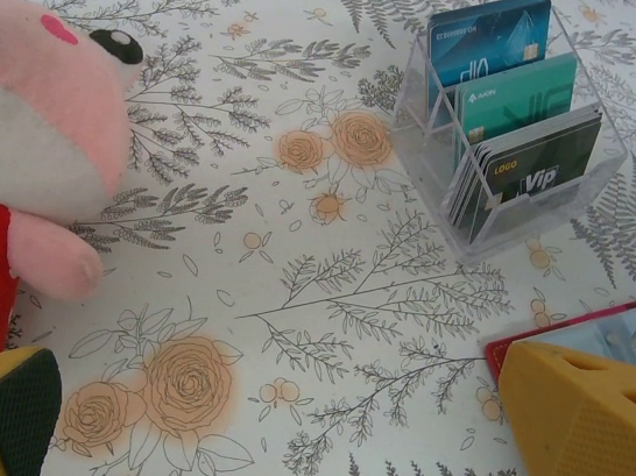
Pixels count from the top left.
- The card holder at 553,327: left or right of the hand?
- Pretty sure it's right.
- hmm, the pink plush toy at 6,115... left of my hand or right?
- My answer: left.
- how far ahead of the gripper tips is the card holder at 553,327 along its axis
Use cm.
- 13.2 centimeters along the approach axis.
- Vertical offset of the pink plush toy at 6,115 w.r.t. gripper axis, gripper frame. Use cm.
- Offset is 2.6 centimeters up.
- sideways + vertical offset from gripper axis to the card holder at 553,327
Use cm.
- In the gripper's frame, pointing the fingers straight at the card holder at 553,327 calls for a shift of 15.7 centimeters right and 10.4 centimeters down.
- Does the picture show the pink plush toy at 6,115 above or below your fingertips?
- The pink plush toy at 6,115 appears above the fingertips in the picture.
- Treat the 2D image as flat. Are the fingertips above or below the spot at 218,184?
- In the 2D image, the fingertips are below the spot at 218,184.
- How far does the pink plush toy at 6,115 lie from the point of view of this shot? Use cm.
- The camera is 17.0 centimeters from the pink plush toy at 6,115.
